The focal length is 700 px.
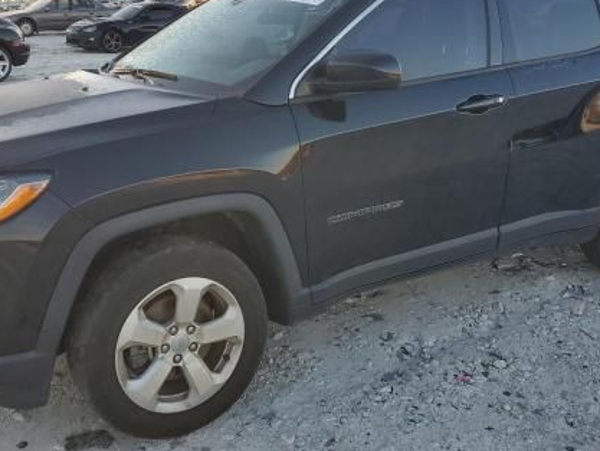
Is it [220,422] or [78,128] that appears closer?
[78,128]

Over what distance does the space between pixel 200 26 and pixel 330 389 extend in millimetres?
1847

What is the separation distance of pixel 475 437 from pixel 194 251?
1276 mm

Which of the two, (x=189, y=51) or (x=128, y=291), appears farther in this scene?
(x=189, y=51)

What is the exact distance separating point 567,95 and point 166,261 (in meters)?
2.19

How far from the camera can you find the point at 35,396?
2.35 m

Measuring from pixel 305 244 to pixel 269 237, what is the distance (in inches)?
7.0

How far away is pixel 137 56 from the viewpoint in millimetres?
3468

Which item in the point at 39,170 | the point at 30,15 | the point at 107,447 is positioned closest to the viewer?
the point at 39,170

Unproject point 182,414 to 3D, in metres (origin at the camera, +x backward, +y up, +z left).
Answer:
(-2.62, -0.70, 0.44)

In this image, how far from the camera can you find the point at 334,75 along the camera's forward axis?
265 cm

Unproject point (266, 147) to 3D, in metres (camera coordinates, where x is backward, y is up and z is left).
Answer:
(-2.55, 0.29, 0.12)

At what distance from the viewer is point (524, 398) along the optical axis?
2958 millimetres

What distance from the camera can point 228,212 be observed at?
253 cm

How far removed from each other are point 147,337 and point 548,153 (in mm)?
2120

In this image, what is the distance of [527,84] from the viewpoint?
3292mm

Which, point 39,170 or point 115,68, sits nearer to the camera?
point 39,170

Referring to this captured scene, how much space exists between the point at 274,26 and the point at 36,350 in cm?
167

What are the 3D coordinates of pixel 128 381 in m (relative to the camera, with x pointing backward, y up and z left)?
(-2.49, -0.55, 0.61)

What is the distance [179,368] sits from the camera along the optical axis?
2.59 meters

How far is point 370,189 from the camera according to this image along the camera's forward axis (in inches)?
111

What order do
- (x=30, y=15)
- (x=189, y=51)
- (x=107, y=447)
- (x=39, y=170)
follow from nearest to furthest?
(x=39, y=170)
(x=107, y=447)
(x=189, y=51)
(x=30, y=15)

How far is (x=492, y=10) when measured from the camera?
3.28 meters
